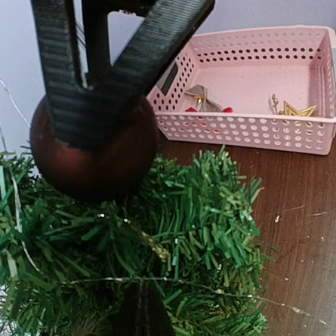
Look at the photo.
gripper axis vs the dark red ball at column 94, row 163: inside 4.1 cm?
nope
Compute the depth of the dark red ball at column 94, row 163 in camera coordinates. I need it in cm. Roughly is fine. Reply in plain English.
8 cm.
